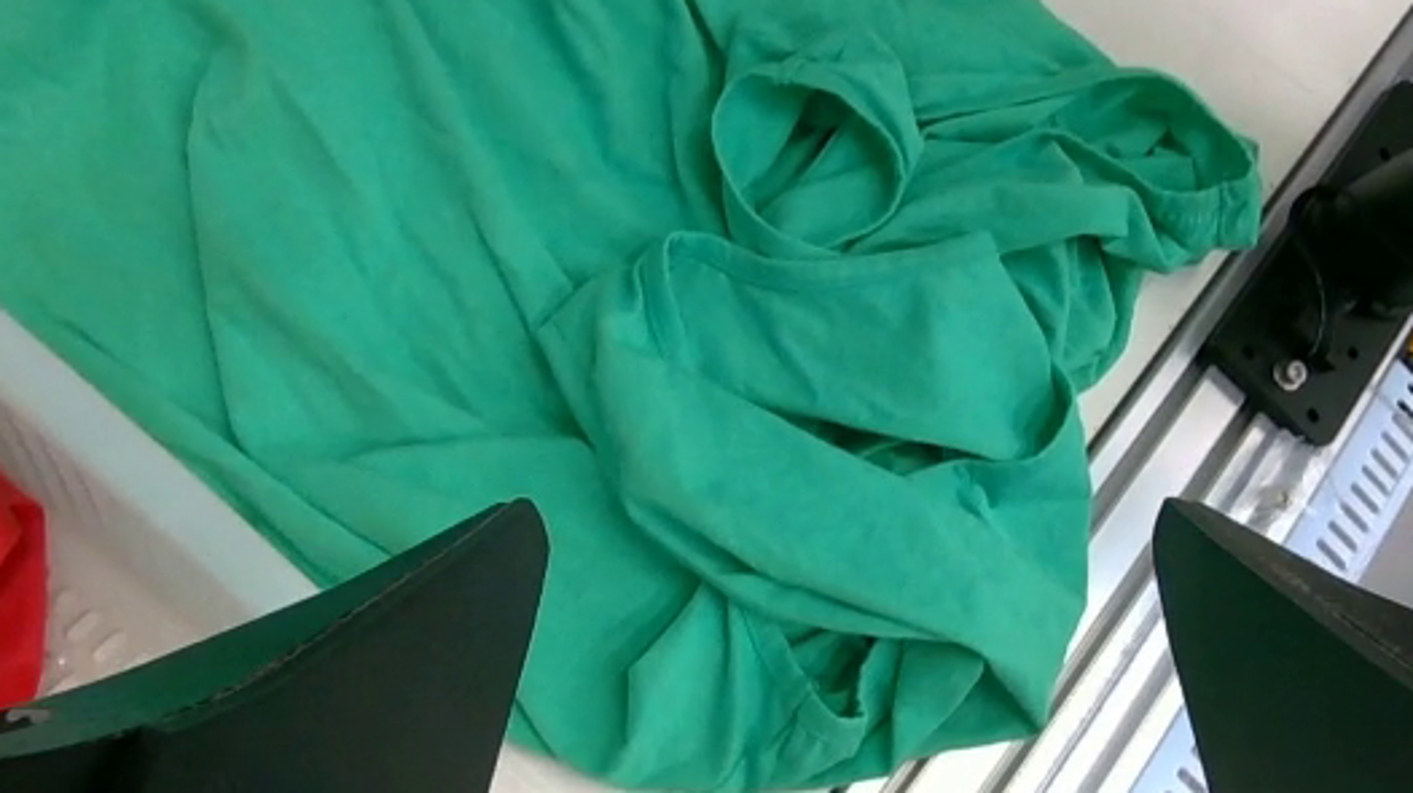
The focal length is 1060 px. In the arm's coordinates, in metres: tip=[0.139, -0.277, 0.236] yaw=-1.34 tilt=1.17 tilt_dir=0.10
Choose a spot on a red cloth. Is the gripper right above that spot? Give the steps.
Red cloth: pixel (20, 520)
Going straight down, the gripper lands at: (666, 613)
Offset right in the image ≈ -0.185 m
Offset up in the image ≈ 0.022 m
Image right, in the arm's axes = (cos(yaw), sin(yaw)) = (cos(-1.34), sin(-1.34)) = (0.229, -0.973)
Image up, in the arm's axes = (-sin(yaw), cos(yaw)) = (0.973, 0.229)
Move = offset right × image right + offset up × image up = -0.185 × (0.229, -0.973) + 0.022 × (0.973, 0.229) = (-0.021, 0.185) m
Goal = tip + move = (0.139, -0.277) + (-0.021, 0.185) = (0.118, -0.092) m
Distance to move = √((-0.021)² + 0.185²) = 0.186 m
Lined up (within 0.02 m)? 0.186 ≥ 0.02, so no
